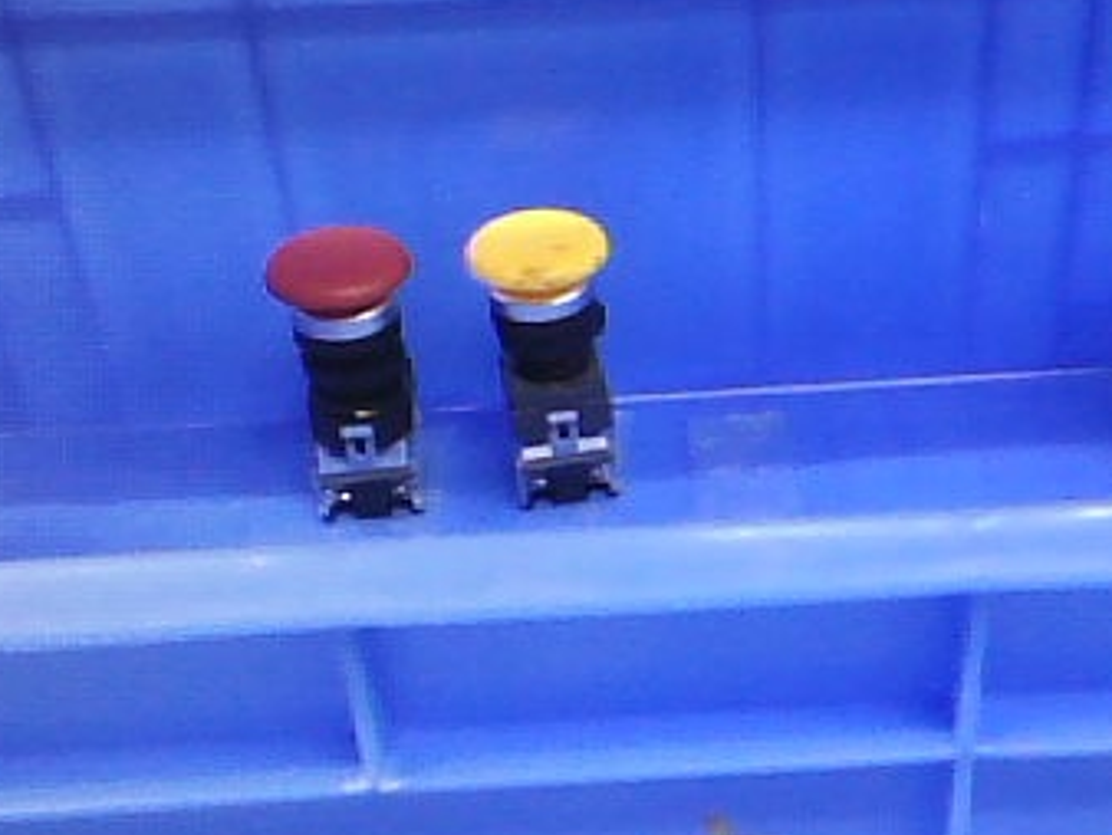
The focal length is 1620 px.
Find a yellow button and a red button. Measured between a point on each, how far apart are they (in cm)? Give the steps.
Yellow button: pixel (541, 258), depth ≈ 43.6 cm
Red button: pixel (343, 274), depth ≈ 43.6 cm
Offset in the image plane ≈ 5.3 cm
Depth offset = 43.6 - 43.6 = 0.0 cm
Total distance = √(offset in the image plane² + depth offset²) = √(5.3² + 0.0²) = 5.3 cm
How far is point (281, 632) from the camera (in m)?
0.173
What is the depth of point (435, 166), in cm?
47.1
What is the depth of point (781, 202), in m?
0.484
